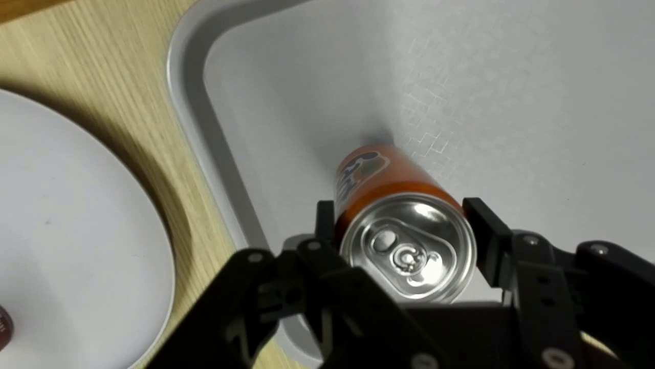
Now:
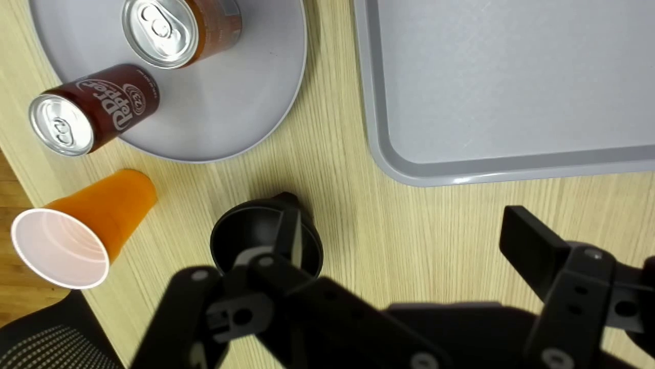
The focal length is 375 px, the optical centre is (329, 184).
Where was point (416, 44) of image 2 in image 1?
[285, 211]
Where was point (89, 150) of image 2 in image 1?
out of view
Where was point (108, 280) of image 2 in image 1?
out of view
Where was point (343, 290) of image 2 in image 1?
on the gripper
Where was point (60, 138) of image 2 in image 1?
out of view
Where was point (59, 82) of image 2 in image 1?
out of view
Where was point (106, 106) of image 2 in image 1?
out of view
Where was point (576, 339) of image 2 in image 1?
on the gripper
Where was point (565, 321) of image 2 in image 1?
on the gripper
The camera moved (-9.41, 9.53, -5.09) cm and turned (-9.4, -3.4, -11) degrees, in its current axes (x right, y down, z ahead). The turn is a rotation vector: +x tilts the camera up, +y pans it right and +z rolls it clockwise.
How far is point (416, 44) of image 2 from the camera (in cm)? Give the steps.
Same point in image 1: (285, 211)
Lens distortion: small
With the camera's turn undone = (285, 211) rotated by (9.4, 3.4, 11) degrees = (309, 143)
Disparity in x = 309 - 416 = -107 px
Pixels from centre = 309 - 329 = -20 px
Depth = (focal length × move right - pixels from centre × move ahead) / disparity = (375 × (-9.41) - (-20) × (-5.09)) / (-107) = (-3528.75 - 101.8) / (-107) = -3630.55 / (-107) = 33.9 cm
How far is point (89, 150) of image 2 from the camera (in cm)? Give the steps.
Same point in image 1: out of view, so can't triangulate
Depth by eye ≈ 31.1 cm
